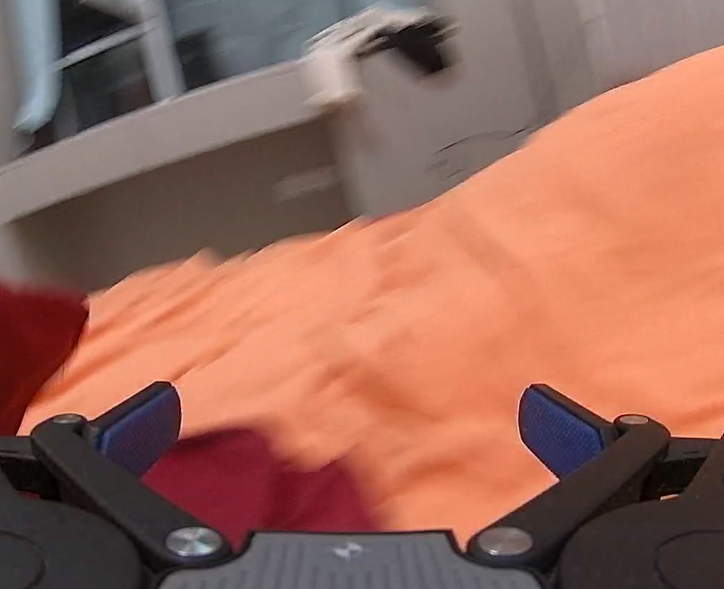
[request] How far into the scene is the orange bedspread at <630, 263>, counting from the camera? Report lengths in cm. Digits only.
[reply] 32
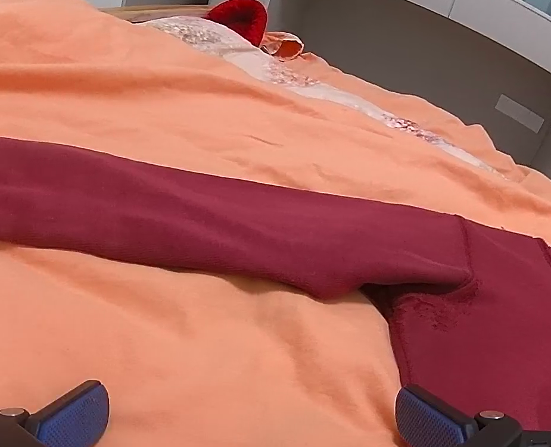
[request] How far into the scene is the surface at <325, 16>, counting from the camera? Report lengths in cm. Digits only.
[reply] 211
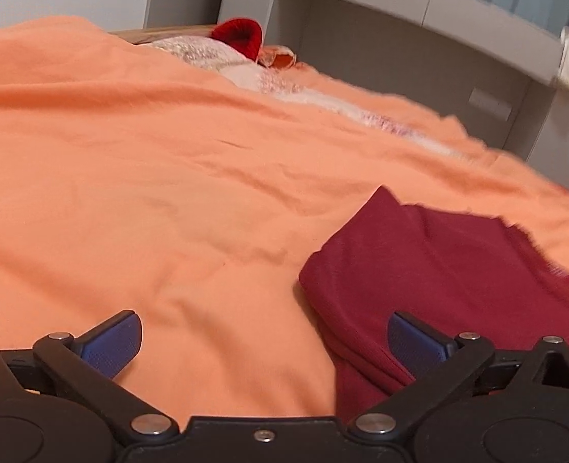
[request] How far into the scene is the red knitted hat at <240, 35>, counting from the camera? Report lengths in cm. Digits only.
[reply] 107
